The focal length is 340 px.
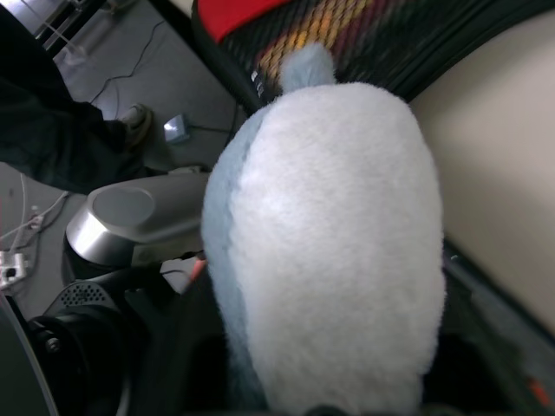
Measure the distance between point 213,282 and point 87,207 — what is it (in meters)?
0.284

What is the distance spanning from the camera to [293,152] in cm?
6.1

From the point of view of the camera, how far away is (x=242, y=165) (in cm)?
6.3

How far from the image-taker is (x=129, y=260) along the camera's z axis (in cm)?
31.6

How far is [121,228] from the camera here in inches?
11.75

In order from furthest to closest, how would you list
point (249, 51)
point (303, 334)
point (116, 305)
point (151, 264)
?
point (151, 264), point (116, 305), point (249, 51), point (303, 334)

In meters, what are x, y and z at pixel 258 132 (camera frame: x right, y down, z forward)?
(-0.003, -0.014, 0.065)

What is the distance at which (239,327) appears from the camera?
5.9 cm

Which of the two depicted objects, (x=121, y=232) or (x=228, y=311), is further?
(x=121, y=232)

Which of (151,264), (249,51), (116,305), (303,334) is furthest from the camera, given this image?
(151,264)

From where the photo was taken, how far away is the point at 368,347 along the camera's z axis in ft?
0.183

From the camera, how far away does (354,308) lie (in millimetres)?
55

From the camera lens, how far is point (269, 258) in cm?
5.8

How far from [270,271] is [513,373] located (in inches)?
1.97

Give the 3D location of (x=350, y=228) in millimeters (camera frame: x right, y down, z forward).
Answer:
(13, 3, 57)

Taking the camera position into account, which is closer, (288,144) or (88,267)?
(288,144)

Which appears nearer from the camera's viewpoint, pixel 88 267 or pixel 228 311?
pixel 228 311

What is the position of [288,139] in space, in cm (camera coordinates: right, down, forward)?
(0.3, -1.3, 6.3)

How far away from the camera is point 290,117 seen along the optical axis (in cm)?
6.5

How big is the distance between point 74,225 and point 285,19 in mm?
261

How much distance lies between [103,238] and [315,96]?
281 millimetres

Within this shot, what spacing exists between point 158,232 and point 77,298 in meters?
0.088
